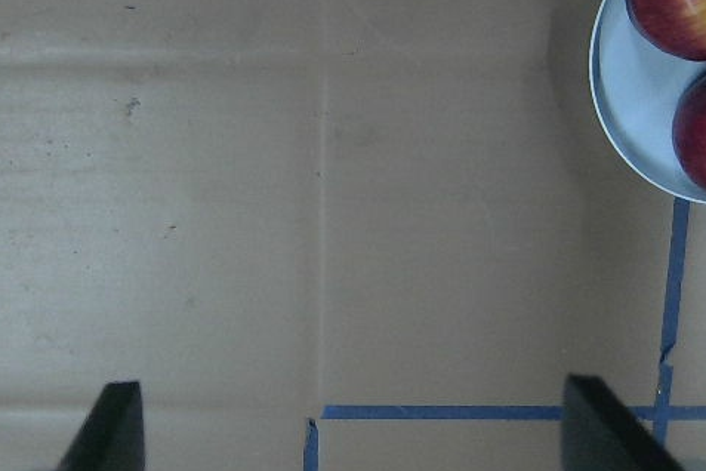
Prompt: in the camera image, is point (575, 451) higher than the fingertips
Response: no

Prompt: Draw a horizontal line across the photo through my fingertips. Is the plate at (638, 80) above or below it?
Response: above

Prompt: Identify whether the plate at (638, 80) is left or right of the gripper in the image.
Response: right

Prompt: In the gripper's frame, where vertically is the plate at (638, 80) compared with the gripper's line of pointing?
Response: 7.4 cm up

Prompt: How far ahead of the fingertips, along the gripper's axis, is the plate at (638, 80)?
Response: 26.5 cm

